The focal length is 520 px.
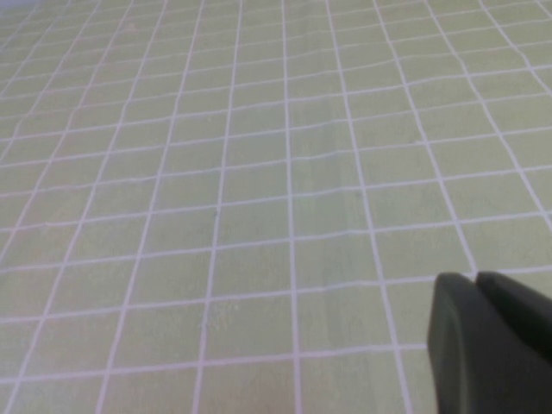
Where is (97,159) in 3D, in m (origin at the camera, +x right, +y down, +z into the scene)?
(-0.149, -0.050, 0.445)

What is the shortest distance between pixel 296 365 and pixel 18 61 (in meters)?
0.540

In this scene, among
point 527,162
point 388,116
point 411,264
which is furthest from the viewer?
point 388,116

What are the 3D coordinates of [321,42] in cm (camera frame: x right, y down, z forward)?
(4.9, -18.2, 54.5)

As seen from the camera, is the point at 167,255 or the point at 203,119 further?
the point at 203,119

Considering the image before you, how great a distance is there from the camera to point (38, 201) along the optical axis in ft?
1.357

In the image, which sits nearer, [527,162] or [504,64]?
[527,162]

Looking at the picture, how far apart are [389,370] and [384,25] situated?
15.93 inches

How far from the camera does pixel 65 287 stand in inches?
13.38

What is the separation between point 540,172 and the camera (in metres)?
0.347

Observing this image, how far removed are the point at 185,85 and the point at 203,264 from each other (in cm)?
24.9

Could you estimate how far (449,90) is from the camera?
17.22 inches

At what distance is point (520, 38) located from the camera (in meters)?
0.482

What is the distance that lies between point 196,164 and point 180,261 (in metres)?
0.106

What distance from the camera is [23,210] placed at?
0.408 meters

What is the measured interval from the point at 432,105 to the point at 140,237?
0.253 meters

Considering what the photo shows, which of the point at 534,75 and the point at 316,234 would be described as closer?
the point at 316,234

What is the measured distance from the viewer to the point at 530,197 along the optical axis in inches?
13.08

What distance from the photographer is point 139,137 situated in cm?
46.1

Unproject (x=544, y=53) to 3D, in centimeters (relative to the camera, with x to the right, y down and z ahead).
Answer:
(23.4, -14.2, 45.6)

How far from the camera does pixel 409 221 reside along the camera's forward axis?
334mm

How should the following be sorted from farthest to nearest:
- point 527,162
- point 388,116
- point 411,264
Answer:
point 388,116, point 527,162, point 411,264

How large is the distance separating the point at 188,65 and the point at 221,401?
39.1cm
